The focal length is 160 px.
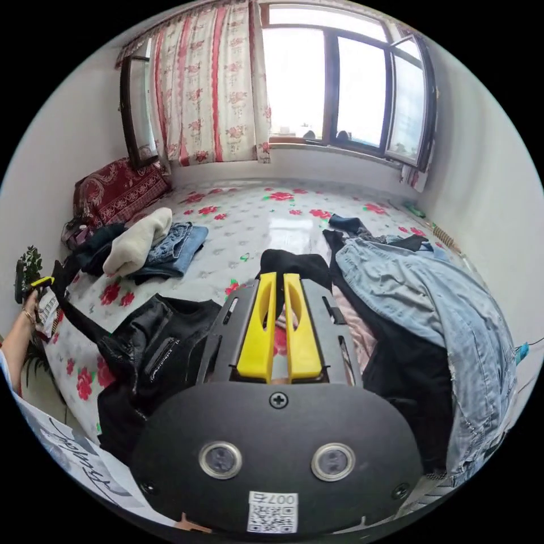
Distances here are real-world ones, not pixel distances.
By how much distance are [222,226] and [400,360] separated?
94.2 centimetres

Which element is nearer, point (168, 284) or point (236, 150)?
point (168, 284)

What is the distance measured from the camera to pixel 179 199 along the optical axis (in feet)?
3.91

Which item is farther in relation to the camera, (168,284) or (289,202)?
(289,202)

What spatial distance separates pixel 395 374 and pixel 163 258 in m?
0.86

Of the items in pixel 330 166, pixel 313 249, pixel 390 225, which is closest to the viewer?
pixel 313 249

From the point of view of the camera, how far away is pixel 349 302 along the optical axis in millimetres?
478

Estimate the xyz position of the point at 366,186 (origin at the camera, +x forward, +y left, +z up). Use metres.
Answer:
(1.193, -0.884, 0.858)

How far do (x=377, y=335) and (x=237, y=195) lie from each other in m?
1.27

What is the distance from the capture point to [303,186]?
1.27 metres

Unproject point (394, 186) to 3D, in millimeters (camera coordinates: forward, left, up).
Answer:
(1107, -1173, 872)

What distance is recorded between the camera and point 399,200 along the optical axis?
1.18 meters

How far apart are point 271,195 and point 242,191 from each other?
0.27 m

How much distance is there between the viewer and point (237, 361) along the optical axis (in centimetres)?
6.2

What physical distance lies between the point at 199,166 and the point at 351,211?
1443 millimetres

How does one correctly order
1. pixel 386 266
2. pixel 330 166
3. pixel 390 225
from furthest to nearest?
pixel 330 166 → pixel 390 225 → pixel 386 266

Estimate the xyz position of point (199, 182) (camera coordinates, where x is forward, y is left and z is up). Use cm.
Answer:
(137.6, 77.2, 98.5)

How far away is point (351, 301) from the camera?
47.3 centimetres

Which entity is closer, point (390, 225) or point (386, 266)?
point (386, 266)

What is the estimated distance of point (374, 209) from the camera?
101.7 centimetres

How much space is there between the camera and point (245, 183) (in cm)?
131.7

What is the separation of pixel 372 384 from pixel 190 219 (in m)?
1.20

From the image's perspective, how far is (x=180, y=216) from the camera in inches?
37.59
